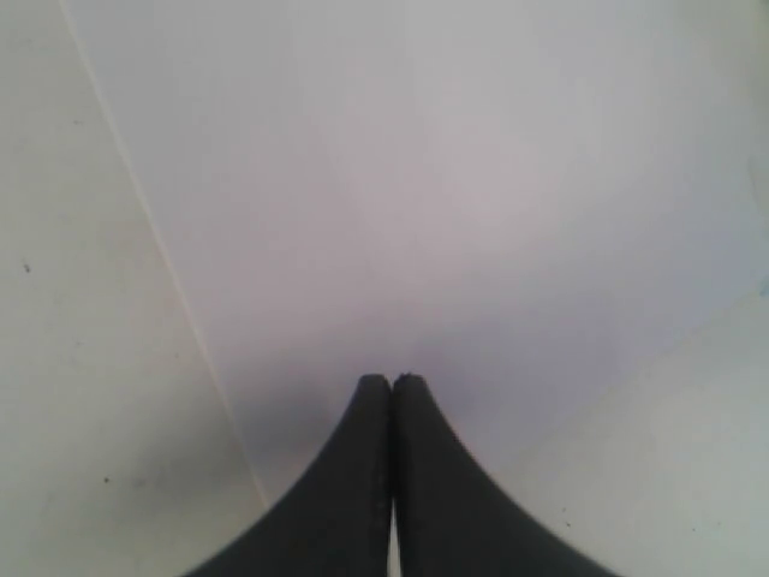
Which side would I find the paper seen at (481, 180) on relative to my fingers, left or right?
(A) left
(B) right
(B) right
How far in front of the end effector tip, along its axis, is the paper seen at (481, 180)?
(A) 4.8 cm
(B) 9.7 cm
(A) 4.8 cm
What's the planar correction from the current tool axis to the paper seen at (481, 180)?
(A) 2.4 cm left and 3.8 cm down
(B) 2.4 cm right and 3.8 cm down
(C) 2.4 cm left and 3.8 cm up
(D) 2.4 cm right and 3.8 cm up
(D) 2.4 cm right and 3.8 cm up
